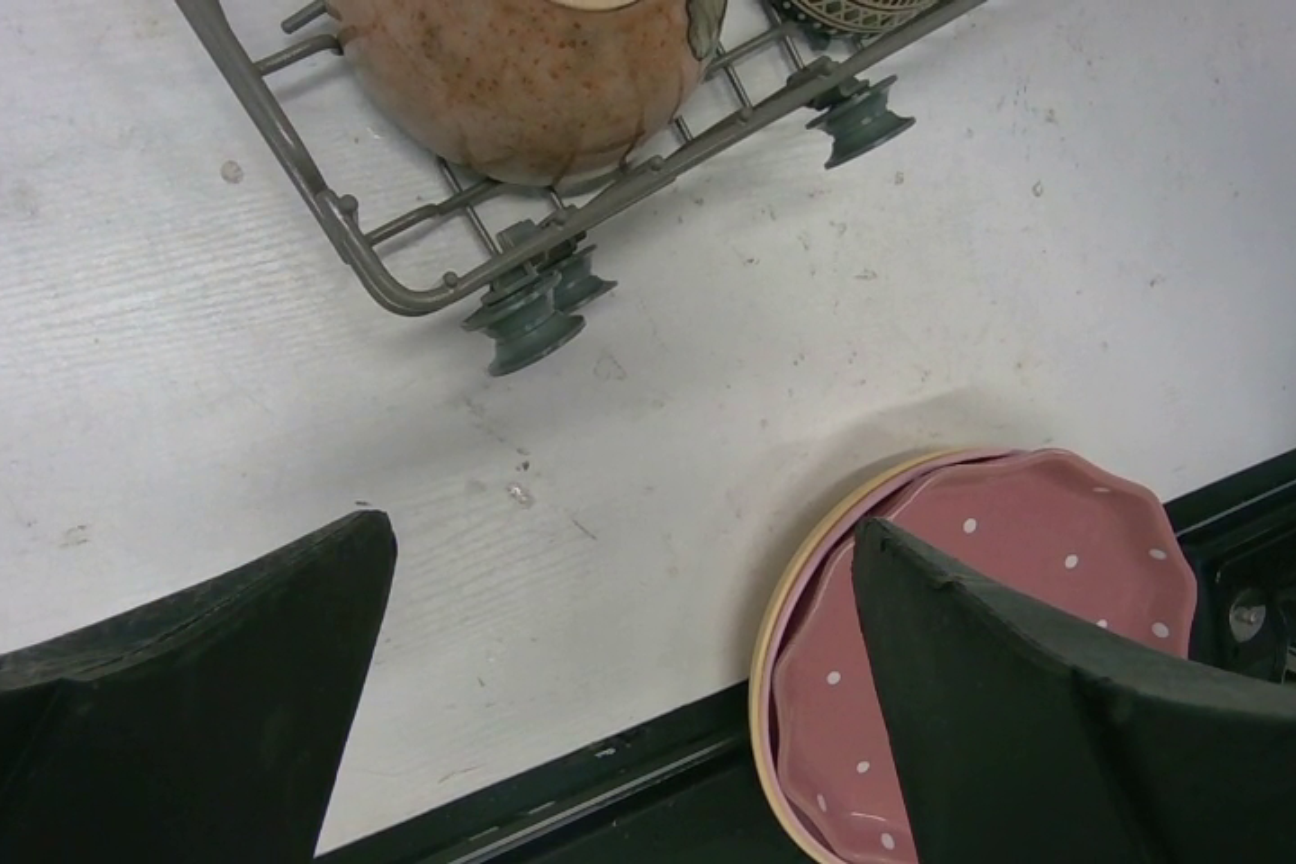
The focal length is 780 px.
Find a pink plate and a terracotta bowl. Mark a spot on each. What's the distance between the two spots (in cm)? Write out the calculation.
Pink plate: pixel (1035, 517), depth ~ 32.4 cm
Terracotta bowl: pixel (531, 85), depth ~ 21.7 cm
Difference across the image ~ 23.5 cm
Depth difference = 32.4 - 21.7 = 10.7 cm
Straight-line distance = sqrt(difference across the image**2 + depth difference**2) = sqrt(23.5**2 + 10.7**2) = 25.8 cm
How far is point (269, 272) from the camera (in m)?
0.257
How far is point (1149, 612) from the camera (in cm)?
34.2
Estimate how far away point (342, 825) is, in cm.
28.6
